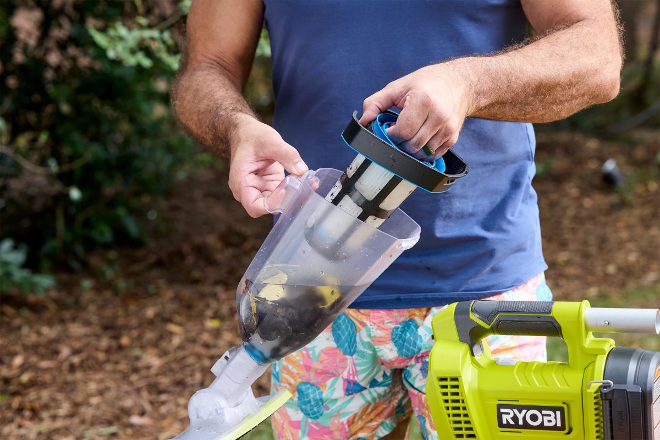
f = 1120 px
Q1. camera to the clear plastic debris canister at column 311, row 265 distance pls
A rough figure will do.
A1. 124 cm

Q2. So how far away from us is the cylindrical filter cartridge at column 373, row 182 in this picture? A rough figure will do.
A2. 118 cm

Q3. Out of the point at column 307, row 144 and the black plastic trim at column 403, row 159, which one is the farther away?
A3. the point at column 307, row 144

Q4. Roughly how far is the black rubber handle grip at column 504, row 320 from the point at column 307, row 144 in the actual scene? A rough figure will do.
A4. 43 cm

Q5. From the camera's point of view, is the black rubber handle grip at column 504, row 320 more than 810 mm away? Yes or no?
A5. yes

